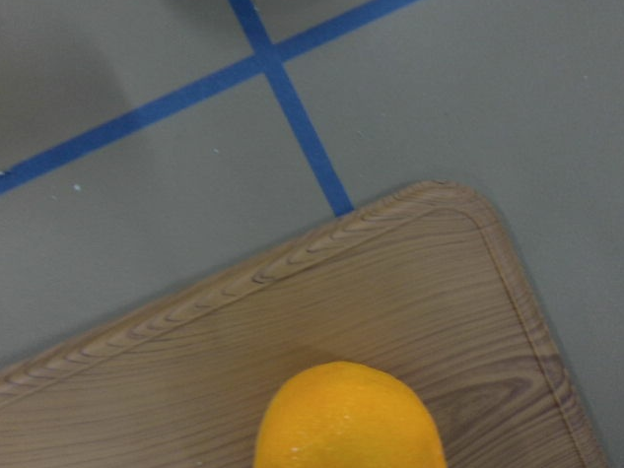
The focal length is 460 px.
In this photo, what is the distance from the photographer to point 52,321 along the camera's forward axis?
8.34 inches

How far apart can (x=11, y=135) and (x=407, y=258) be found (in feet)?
0.63

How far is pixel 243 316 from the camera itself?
204 mm

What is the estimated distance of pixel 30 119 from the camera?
214mm

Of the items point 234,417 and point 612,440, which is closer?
point 234,417

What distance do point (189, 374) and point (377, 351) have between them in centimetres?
8.4

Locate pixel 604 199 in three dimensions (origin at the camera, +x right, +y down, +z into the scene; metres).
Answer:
(0.148, -0.017, 0.231)

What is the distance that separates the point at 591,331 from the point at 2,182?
294 millimetres

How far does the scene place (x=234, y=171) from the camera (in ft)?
0.72

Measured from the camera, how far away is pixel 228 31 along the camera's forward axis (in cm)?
22.2

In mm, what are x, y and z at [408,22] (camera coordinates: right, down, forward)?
(48, -105, 227)

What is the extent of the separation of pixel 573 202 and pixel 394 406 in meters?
0.14

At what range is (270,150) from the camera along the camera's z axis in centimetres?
22.1

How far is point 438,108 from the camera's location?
22.7 cm

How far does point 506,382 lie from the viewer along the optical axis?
8.31 inches

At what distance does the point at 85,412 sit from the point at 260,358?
7.9 cm

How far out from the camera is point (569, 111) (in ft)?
0.76

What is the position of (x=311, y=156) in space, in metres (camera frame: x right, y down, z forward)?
(0.000, -0.038, 0.222)

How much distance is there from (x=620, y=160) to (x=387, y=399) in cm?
17.5
